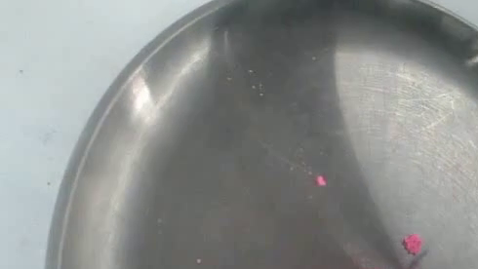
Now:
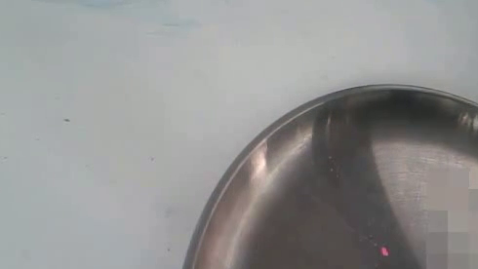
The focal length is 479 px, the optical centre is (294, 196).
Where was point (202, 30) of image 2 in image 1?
out of view
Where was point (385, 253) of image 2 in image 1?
[322, 183]
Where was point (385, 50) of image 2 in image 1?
out of view
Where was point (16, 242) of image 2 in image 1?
out of view
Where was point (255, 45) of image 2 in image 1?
out of view
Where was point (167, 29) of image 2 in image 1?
out of view
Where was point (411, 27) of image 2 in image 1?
out of view
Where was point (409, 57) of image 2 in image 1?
out of view
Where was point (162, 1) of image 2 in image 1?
out of view
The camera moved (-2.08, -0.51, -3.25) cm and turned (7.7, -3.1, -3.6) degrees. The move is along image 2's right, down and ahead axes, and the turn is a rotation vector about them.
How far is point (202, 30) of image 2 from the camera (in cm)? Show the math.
Match in image 1: out of view, so can't triangulate
Estimated depth ≈ 24.6 cm
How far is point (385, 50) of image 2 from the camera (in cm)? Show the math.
Match in image 1: out of view, so can't triangulate
Estimated depth ≈ 28.5 cm
